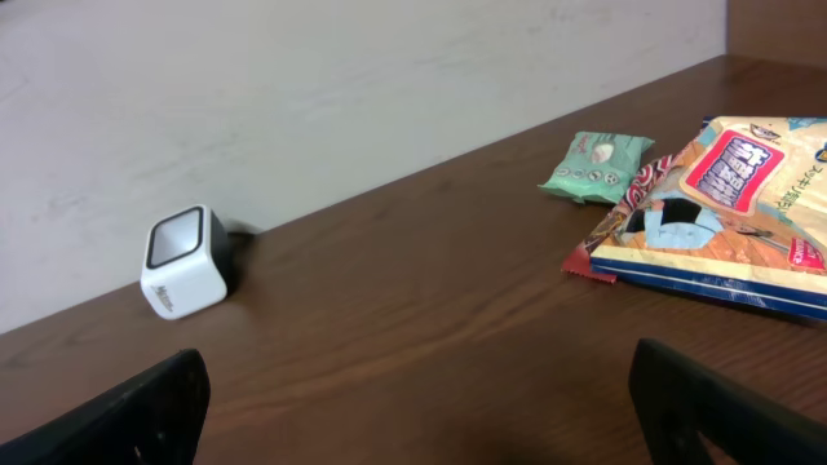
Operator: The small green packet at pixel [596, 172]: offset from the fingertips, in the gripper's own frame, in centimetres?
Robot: The gripper should go 17.8 centimetres right, 4.5 centimetres down and 32.1 centimetres forward.
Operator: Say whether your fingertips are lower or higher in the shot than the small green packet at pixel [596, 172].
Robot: The fingertips are lower in the shot.
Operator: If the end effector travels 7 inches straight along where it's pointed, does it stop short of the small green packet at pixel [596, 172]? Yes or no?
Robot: yes
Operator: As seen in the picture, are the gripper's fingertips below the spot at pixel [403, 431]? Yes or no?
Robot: No.
